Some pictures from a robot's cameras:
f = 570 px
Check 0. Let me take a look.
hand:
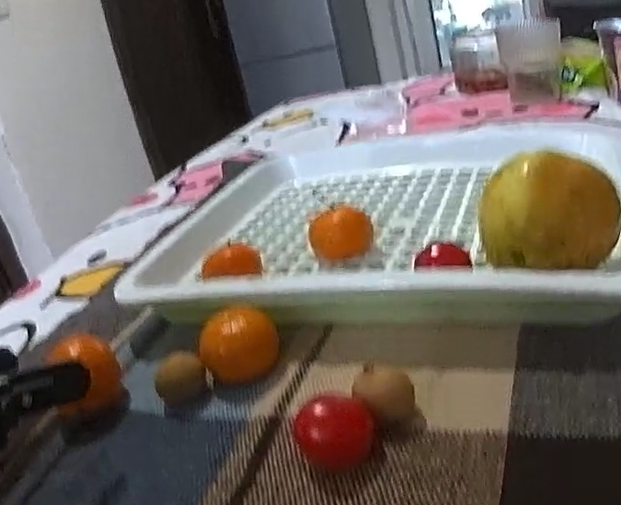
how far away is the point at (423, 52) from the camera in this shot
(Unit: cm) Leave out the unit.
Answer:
302.4
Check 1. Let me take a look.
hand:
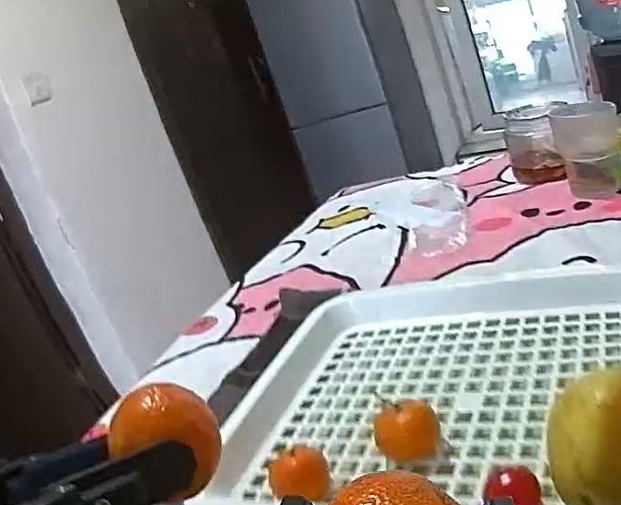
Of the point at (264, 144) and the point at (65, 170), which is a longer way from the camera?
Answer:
point at (264, 144)
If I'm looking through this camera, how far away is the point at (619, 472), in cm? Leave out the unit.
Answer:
19.2
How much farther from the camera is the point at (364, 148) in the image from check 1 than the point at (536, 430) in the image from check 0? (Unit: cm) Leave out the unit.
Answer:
235.1
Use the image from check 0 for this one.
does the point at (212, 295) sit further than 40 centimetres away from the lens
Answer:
no
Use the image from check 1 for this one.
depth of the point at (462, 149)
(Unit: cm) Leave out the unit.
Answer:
299.5
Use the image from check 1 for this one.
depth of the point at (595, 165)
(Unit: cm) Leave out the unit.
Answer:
61.1
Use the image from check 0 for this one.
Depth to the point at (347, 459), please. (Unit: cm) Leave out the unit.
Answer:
19.5
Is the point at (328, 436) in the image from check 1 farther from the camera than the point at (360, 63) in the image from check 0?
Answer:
no
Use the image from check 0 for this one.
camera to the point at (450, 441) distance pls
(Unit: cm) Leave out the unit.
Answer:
20.4
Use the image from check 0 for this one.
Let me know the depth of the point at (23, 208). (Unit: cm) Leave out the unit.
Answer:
168.1
